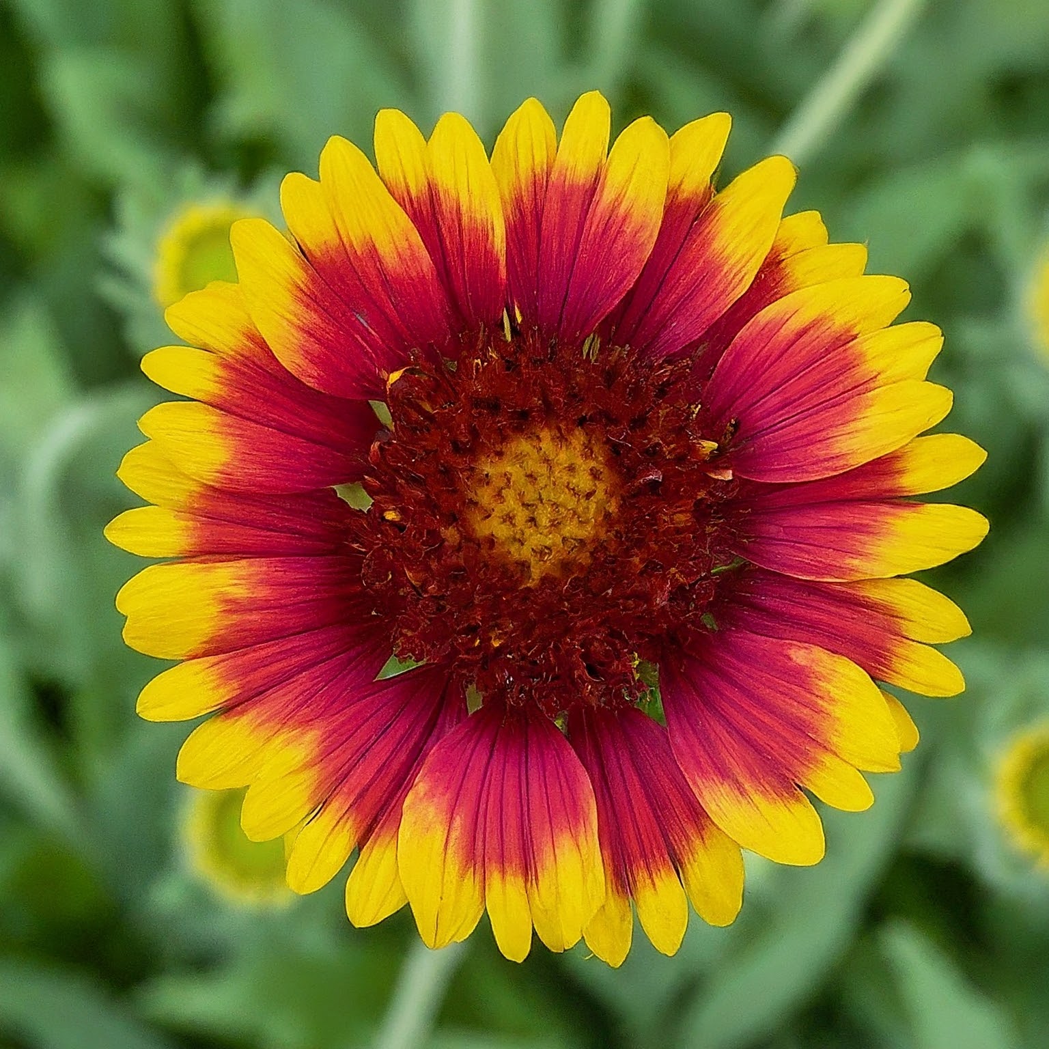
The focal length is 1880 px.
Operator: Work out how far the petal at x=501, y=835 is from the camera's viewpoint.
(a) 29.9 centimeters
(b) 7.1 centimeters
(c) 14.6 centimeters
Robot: c
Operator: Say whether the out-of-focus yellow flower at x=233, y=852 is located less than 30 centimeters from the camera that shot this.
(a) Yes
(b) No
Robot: a
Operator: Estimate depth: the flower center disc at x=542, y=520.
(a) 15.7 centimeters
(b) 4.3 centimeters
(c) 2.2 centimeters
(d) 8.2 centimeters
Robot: a
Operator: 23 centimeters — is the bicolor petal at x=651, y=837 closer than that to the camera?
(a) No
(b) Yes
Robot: b
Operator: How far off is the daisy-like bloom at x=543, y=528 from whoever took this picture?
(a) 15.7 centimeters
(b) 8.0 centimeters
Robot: a
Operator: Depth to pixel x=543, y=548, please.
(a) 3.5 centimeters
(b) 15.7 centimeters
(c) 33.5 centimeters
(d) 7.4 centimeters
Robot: b
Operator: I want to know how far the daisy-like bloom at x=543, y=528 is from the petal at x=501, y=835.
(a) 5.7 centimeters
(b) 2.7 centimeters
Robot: b
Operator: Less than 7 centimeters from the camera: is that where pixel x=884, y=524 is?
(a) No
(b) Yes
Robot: a
